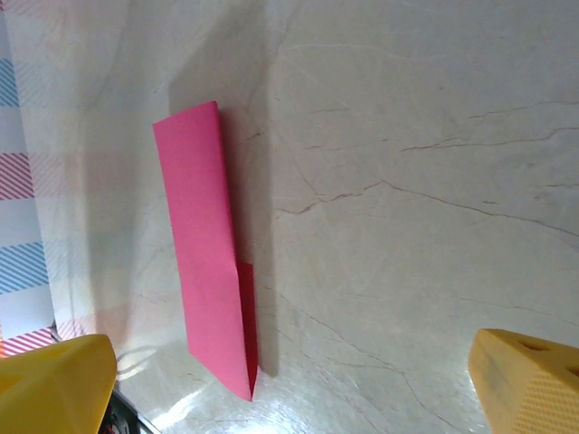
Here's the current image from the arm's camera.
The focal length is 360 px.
Ranking the paper at x=202, y=244 and pixel x=108, y=212 by depth, the farther comes out as pixel x=108, y=212.
Ranking pixel x=154, y=202 and pixel x=463, y=170 by depth, the farther comes out as pixel x=154, y=202.
Ranking pixel x=194, y=50 and pixel x=86, y=397 by depth, the farther comes out as pixel x=194, y=50.
Ranking pixel x=519, y=161 and pixel x=85, y=43 by depth, the farther comes out as pixel x=85, y=43.
As the crow flies, pixel x=86, y=397 to the paper at x=202, y=244 is 0.169 meters.
The straight-line distance between pixel x=194, y=50 and pixel x=154, y=202 is 0.134 meters.
